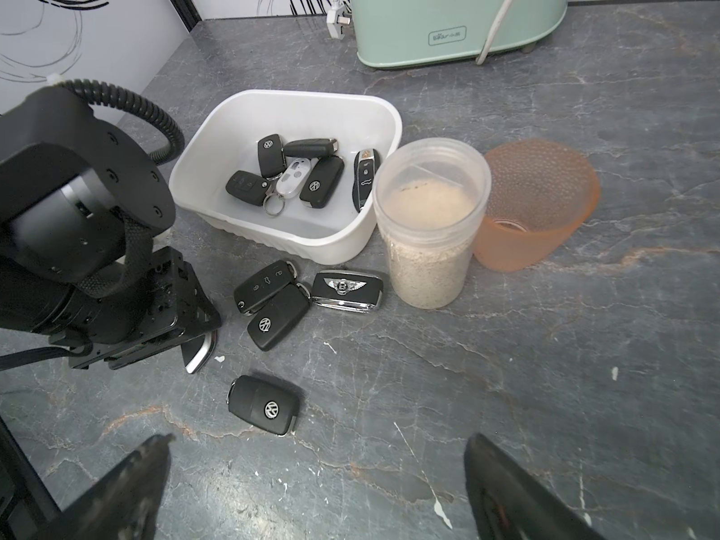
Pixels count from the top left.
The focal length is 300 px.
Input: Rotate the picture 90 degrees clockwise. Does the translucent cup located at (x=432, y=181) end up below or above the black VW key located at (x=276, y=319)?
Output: Below.
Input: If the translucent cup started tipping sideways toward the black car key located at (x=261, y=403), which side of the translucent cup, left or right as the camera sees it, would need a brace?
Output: Left.
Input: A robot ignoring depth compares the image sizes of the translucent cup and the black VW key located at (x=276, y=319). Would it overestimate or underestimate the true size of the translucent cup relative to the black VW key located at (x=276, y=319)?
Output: Overestimate.
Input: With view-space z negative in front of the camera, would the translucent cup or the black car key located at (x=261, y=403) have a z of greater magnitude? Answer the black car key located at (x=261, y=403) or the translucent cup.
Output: The black car key.
